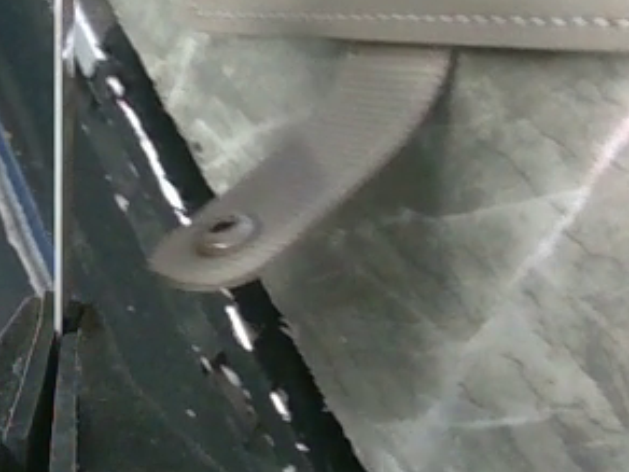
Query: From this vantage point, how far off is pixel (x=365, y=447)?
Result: It's roughly 0.179 m from the lens.
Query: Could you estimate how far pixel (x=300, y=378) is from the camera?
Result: Roughly 0.190 m from the viewpoint.
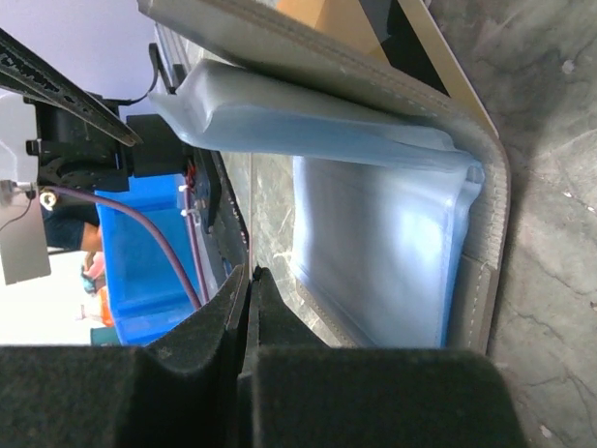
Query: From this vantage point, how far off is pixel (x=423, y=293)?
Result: It's roughly 0.122 m from the lens.
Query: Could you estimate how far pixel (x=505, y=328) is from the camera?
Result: Roughly 0.101 m from the viewpoint.
